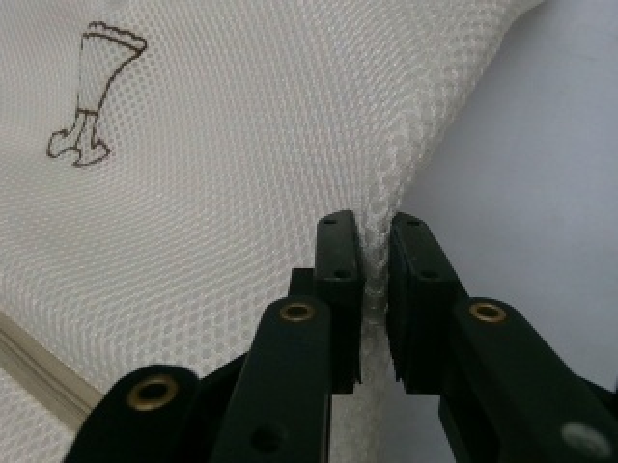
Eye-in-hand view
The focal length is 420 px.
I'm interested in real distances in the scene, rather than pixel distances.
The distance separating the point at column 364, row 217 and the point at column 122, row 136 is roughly 0.15 m.
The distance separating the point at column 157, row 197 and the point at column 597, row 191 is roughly 0.17 m.
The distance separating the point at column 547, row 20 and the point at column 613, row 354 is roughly 0.14 m.
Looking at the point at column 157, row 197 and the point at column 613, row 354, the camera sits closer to the point at column 613, row 354.
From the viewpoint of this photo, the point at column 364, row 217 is 0.10 m away.
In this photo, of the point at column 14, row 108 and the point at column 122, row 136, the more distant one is the point at column 14, row 108.
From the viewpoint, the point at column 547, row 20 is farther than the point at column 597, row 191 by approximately 0.04 m.
